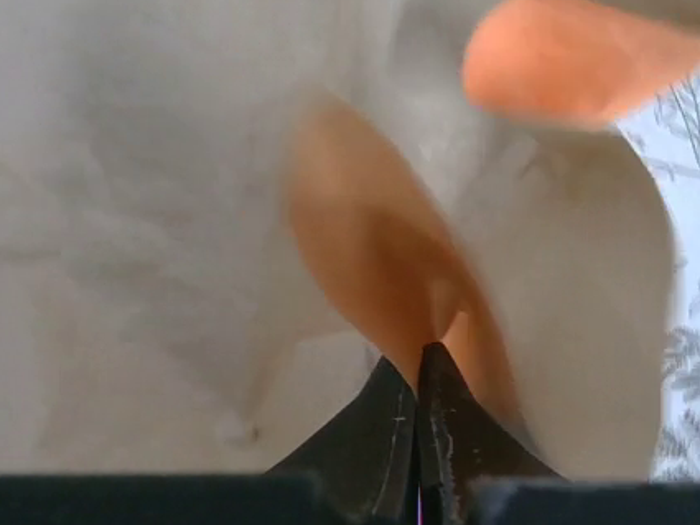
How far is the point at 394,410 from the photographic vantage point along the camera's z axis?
103 mm

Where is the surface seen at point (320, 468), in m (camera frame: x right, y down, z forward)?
(-0.003, 0.024, 0.082)

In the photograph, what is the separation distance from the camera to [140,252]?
0.204 m

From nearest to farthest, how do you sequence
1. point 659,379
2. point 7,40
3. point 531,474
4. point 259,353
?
point 531,474 → point 7,40 → point 259,353 → point 659,379

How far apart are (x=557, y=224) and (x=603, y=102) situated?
39 millimetres

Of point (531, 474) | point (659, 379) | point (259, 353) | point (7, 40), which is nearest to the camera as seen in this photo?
point (531, 474)

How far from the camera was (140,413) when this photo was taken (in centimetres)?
21.5

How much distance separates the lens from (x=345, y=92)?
0.200 meters

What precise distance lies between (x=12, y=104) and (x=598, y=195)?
16.7 cm

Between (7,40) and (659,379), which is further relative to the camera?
(659,379)

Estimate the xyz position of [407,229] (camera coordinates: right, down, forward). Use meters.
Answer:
(0.017, -0.009, 0.203)

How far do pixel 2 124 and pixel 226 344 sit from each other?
82 millimetres

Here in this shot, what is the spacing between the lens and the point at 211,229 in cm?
20.5

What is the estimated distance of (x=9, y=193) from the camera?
195 mm

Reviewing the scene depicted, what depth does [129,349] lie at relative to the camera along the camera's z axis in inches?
8.27

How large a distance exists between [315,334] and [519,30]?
105 millimetres

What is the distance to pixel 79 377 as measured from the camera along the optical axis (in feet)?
0.686

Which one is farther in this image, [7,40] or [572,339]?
[572,339]

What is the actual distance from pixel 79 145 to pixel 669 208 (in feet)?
0.580

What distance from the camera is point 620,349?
0.754 feet

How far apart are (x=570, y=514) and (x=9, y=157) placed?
193 millimetres

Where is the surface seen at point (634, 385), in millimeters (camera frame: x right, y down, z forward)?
(98, 42, 234)
